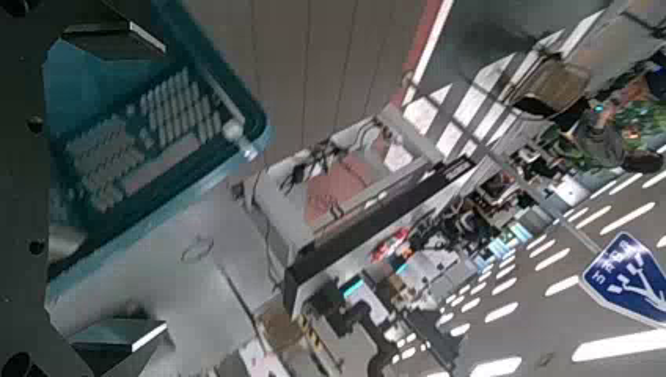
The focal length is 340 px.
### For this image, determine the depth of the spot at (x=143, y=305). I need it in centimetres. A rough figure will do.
Roughly 255 centimetres

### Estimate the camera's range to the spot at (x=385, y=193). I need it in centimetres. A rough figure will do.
Roughly 189 centimetres

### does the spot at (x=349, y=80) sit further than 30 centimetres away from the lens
Yes

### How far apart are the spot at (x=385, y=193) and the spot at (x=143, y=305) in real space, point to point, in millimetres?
Roughly 2026 millimetres

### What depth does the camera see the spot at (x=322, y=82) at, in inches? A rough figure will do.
Roughly 23 inches

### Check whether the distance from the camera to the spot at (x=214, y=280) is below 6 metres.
Yes

